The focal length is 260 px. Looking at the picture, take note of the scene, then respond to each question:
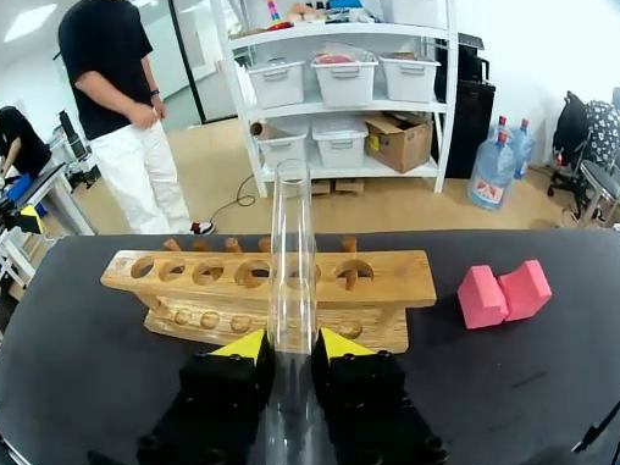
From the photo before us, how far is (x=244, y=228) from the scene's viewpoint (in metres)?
1.500

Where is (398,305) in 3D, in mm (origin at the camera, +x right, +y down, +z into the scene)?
(48, 39, 129)

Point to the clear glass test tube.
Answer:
(293, 247)

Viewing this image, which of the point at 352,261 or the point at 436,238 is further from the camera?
the point at 436,238

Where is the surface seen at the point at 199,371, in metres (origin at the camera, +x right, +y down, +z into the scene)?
(-0.038, 0.048, 0.073)

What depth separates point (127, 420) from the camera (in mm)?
140

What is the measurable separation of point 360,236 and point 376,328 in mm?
119

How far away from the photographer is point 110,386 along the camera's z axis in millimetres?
162

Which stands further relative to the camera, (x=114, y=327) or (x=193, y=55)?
(x=193, y=55)

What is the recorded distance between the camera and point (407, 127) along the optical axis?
128.5cm

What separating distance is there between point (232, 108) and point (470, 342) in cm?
363.8

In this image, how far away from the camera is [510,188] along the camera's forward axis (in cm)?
146.2

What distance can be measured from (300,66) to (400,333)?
1279 millimetres

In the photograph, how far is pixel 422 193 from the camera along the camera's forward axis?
4.963 ft

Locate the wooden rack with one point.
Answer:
(378,281)

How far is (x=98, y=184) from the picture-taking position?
2433 millimetres

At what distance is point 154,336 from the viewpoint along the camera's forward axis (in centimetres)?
20.8

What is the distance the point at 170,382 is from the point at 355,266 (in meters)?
0.187

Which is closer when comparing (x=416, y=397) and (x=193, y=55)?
(x=416, y=397)
